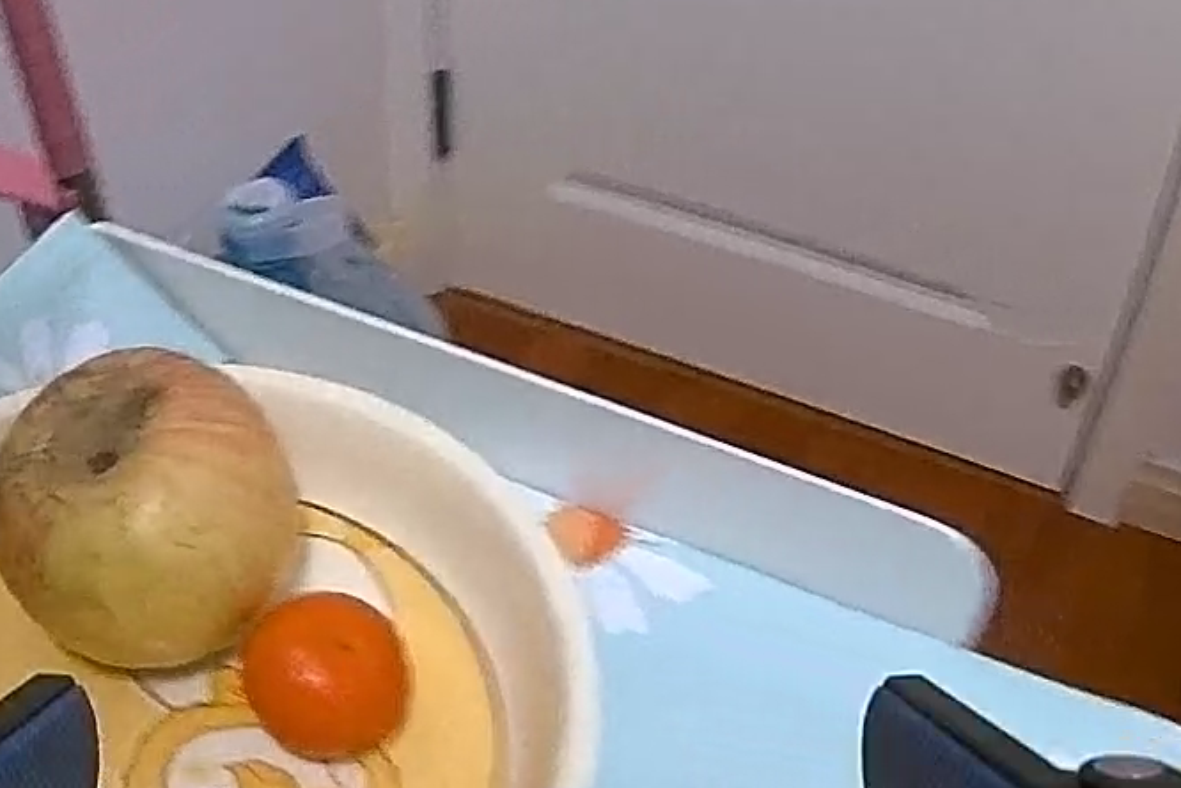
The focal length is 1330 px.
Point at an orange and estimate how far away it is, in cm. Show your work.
Location: (328, 678)
Edges: (243, 676), (408, 676)
Apparent span = 408 − 243 = 165 px
True span ≈ 3.5 cm
Depth = focal length × true span ÷ apparent span = 1330 × 3.5 ÷ 165 = 28.2 cm
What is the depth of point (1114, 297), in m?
1.156
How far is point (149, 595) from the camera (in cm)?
26.6
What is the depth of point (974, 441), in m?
1.349
